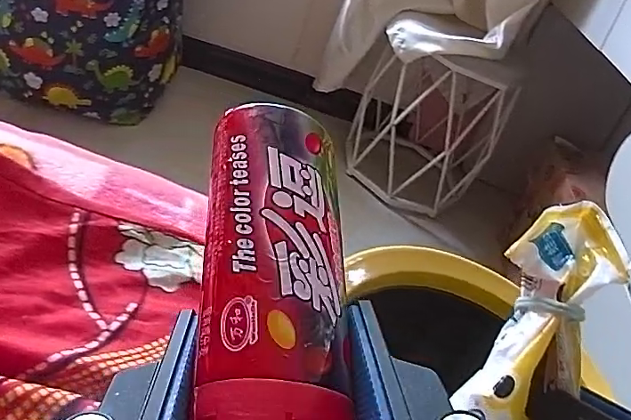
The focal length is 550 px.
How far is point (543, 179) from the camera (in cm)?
120.9
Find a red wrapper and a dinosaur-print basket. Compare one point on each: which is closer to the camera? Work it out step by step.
Red wrapper: pixel (271, 407), depth ~ 9.2 cm
Dinosaur-print basket: pixel (83, 37), depth ~ 108.5 cm
Compare the depths: 9.2 < 108.5
Answer: red wrapper
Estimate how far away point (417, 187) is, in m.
1.387
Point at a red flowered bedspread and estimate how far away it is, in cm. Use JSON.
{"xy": [93, 266], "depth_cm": 32.2}
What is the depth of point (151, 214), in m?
0.374
